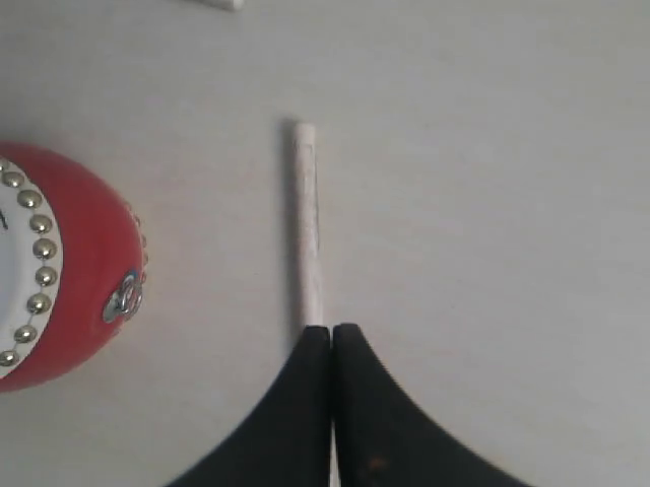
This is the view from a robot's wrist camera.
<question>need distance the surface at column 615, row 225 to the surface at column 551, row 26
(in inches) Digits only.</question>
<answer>5.0</answer>
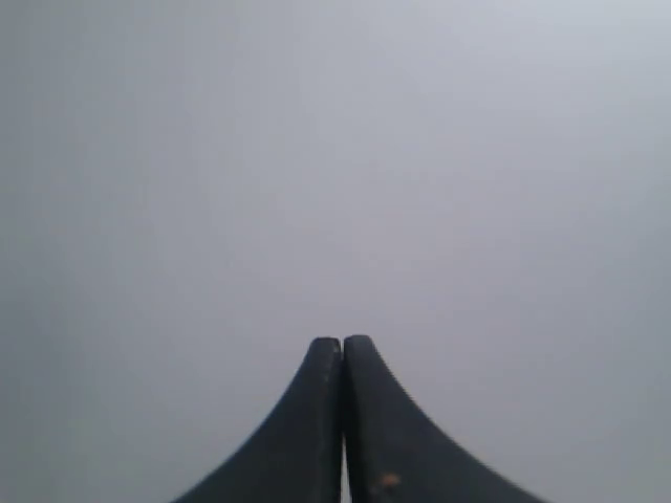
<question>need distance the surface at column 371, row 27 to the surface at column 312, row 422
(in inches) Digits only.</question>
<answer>17.2</answer>
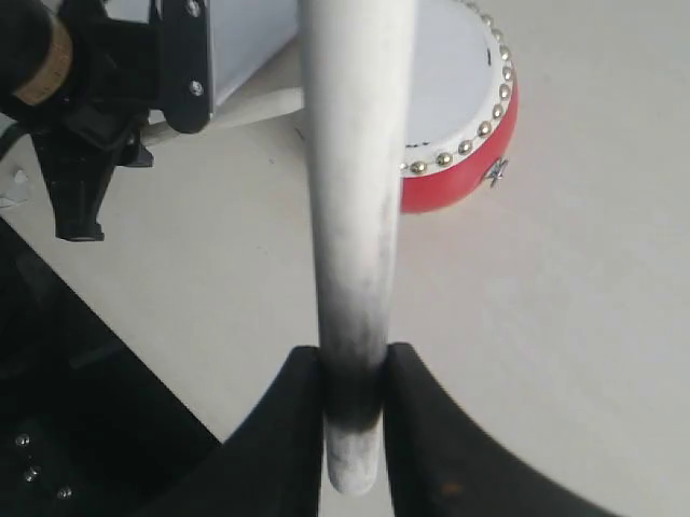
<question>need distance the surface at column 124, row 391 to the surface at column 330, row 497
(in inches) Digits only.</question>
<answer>7.1</answer>
